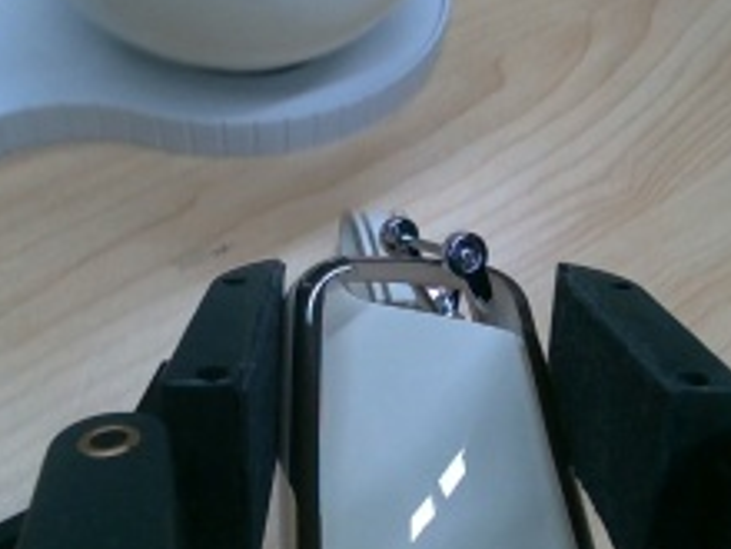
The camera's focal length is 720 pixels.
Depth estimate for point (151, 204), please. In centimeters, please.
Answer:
22.4 cm
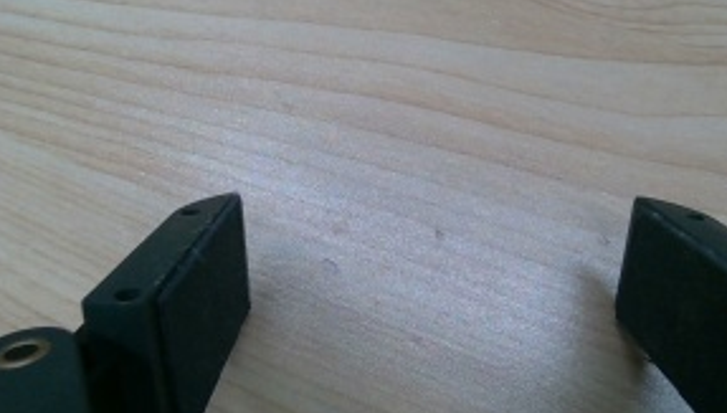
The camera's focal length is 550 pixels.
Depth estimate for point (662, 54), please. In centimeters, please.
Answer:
13.1 cm
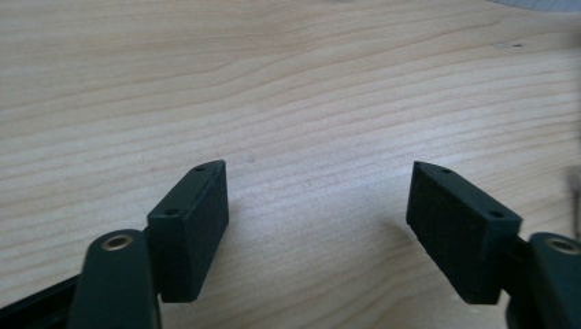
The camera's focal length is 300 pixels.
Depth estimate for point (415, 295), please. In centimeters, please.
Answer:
9.8 cm
